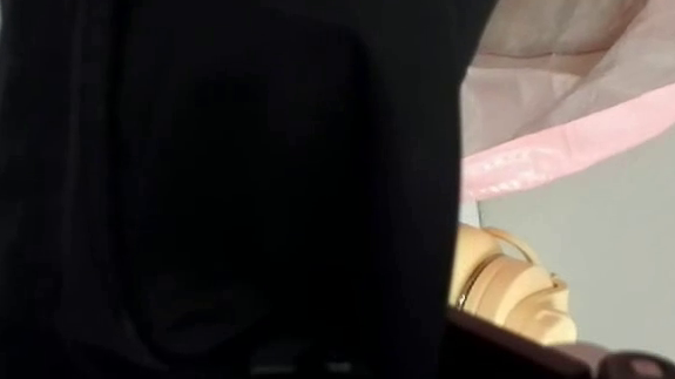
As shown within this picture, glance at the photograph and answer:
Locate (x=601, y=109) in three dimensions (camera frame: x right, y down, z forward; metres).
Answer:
(0.128, -0.039, 0.456)

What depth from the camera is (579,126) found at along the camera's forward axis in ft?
1.52

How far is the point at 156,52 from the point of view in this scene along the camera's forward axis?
0.13 meters

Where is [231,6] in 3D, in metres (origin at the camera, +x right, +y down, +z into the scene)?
(-0.016, -0.028, 0.132)

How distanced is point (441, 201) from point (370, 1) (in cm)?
3.2

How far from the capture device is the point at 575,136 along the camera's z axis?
467mm

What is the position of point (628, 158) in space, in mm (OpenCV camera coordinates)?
(238, -24, 769)

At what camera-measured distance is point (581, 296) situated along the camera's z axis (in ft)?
2.87

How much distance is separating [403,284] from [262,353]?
23 millimetres

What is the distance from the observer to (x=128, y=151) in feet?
0.43

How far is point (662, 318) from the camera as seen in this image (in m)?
0.83

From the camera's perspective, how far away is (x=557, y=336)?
493mm

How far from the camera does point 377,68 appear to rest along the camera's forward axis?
0.13 meters

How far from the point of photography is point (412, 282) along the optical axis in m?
0.13
